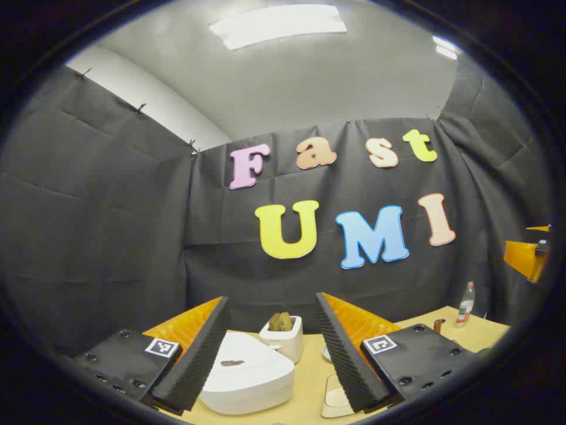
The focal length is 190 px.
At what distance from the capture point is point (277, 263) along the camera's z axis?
0.968 metres

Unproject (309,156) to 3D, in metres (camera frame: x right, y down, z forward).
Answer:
(0.179, -0.415, 1.169)

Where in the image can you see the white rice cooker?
(244, 378)

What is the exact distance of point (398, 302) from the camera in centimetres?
71.3

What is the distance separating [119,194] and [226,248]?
2.394 feet

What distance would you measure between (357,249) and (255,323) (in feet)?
2.319

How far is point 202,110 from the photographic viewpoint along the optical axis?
2.375 m

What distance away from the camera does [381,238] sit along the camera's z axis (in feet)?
2.852

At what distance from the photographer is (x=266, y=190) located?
3.795 ft

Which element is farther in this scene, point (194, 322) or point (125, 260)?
point (125, 260)

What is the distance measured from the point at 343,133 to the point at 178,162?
1.263 meters

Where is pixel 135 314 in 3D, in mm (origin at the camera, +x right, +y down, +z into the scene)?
(-755, 612, 609)

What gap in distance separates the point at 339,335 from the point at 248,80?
2828mm

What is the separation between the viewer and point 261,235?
104.4 cm

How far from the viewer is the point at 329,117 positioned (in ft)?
8.630

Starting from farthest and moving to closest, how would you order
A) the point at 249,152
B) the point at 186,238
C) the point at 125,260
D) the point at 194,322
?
the point at 249,152, the point at 186,238, the point at 125,260, the point at 194,322

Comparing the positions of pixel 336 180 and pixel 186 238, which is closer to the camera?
pixel 336 180

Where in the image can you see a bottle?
(466,304)

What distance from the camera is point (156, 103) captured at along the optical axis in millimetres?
1492
